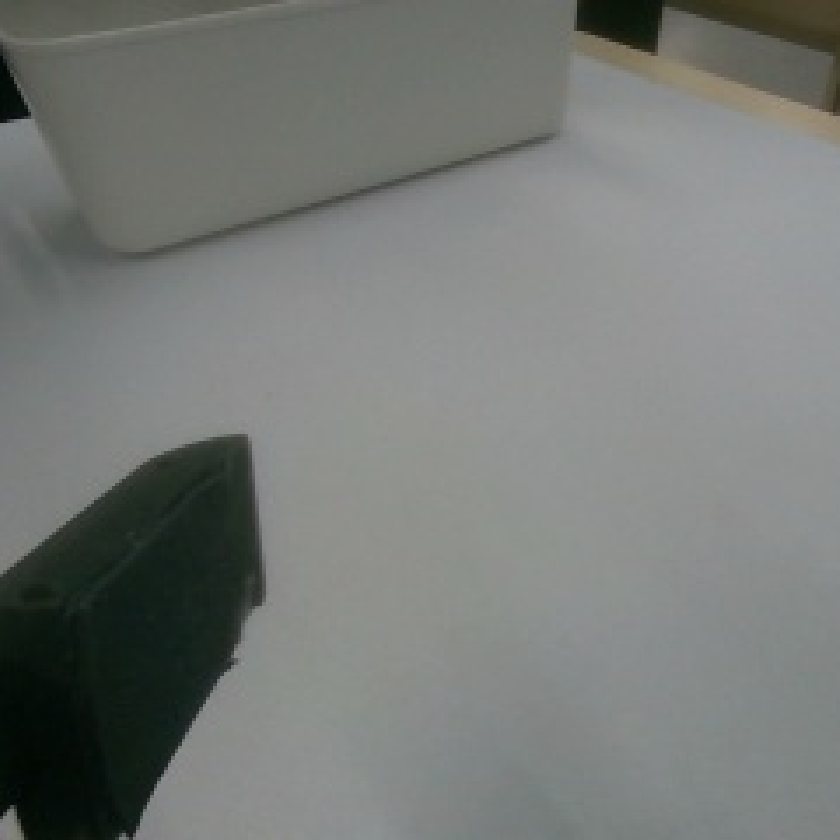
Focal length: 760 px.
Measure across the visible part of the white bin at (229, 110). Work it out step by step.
Physical size ≈ 25.7 cm
Edges: (40, 126), (558, 126)
Size in pixels = 558 - 40 = 518 px
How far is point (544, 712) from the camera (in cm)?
18.5
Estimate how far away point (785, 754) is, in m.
0.18
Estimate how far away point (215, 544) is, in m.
0.08
